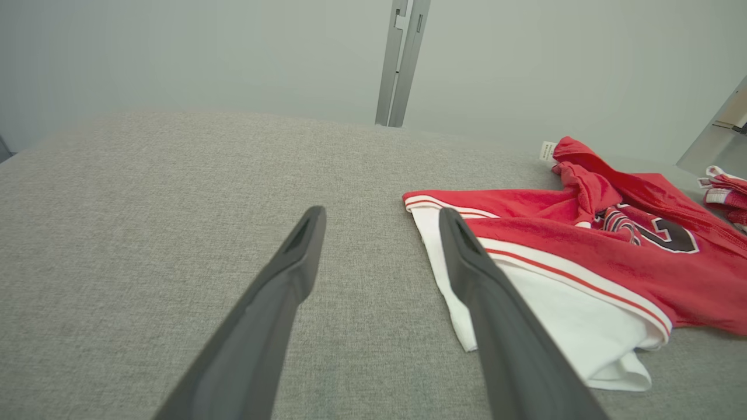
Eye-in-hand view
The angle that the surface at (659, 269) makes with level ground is 45 degrees.
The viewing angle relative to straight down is 49 degrees.
